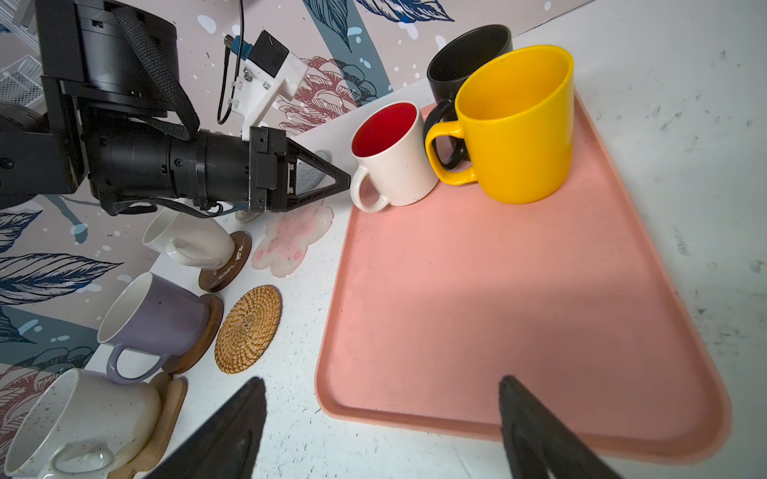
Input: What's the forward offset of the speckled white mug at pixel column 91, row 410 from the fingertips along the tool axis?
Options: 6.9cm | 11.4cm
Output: 11.4cm
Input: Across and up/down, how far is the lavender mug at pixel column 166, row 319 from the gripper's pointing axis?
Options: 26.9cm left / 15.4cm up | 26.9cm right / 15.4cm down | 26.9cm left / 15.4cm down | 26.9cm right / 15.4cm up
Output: 26.9cm left / 15.4cm down
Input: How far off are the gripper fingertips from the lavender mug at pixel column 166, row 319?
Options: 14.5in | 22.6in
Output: 14.5in
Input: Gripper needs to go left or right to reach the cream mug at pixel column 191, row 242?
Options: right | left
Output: left
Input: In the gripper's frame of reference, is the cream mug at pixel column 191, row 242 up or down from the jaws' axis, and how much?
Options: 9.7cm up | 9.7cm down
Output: 9.7cm down
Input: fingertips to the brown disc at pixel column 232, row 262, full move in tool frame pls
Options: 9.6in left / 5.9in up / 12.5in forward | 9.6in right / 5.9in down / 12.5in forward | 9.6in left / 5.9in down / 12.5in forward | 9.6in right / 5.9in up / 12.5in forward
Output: 9.6in left / 5.9in down / 12.5in forward
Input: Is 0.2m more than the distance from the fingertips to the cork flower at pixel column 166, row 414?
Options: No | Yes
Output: No
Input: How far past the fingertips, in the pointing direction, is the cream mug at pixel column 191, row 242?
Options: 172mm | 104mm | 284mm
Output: 284mm
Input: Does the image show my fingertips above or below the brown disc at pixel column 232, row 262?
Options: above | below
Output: below
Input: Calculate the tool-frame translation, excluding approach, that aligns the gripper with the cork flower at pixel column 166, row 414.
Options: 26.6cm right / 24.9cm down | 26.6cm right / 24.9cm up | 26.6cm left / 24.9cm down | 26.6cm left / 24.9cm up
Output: 26.6cm left / 24.9cm down
